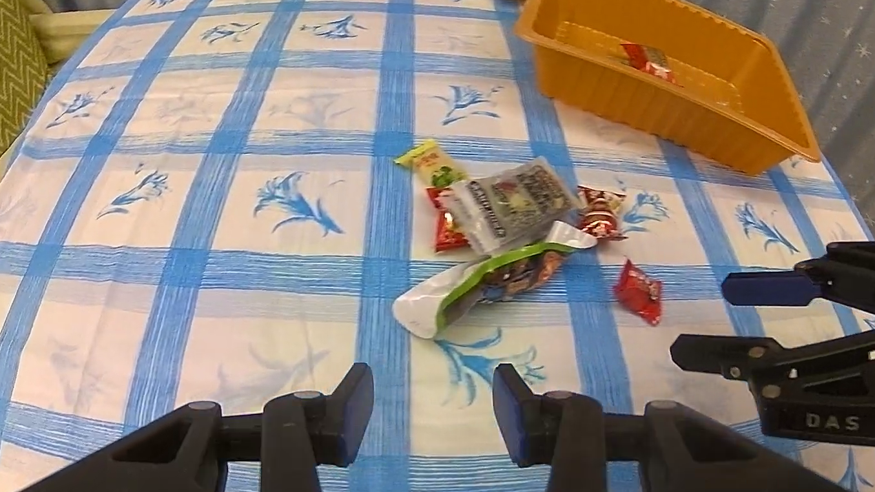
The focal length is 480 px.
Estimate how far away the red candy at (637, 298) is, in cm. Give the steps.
True size ≈ 2.3 cm
Edge pixels: (629, 312), (650, 277)
Apparent size = √((650 − 629)² + (312 − 277)²) = 41 px
Depth = focal length × true size / apparent size = 480 × 2.3 / 41 = 26.9 cm
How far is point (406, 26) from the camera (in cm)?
43.5
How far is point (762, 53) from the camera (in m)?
0.401
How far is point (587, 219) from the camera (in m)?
0.293
